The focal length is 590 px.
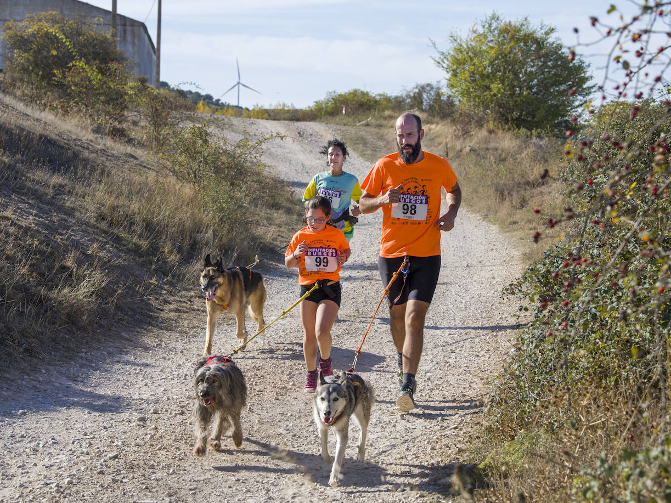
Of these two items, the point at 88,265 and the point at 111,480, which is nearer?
the point at 111,480

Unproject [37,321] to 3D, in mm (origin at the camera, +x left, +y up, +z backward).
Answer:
(3368, -788, -6584)

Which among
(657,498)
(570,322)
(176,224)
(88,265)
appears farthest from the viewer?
(176,224)

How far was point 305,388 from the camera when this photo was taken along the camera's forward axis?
5.89m

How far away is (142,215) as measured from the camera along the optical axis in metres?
10.6

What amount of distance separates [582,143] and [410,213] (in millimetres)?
2712

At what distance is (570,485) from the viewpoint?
3.13 metres

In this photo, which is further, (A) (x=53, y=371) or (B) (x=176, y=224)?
(B) (x=176, y=224)

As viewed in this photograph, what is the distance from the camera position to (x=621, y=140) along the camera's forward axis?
21.6 ft

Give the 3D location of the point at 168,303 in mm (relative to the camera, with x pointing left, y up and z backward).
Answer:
(2495, -769, -8733)

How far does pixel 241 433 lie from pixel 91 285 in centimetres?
389

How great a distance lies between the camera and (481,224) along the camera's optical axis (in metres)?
16.1

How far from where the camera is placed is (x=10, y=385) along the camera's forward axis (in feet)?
18.0

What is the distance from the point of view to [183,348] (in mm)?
7288

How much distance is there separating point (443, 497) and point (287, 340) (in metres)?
4.05

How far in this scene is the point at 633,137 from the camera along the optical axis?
106 inches

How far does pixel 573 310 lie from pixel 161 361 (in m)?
4.80

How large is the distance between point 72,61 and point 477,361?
1848 centimetres

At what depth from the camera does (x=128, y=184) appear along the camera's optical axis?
1176 centimetres

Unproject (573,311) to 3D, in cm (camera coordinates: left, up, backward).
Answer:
(-143, -36, -359)

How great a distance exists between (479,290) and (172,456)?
22.0ft

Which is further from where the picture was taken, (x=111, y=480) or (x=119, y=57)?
(x=119, y=57)

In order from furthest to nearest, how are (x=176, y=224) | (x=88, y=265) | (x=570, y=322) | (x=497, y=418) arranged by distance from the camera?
(x=176, y=224) > (x=88, y=265) > (x=497, y=418) > (x=570, y=322)
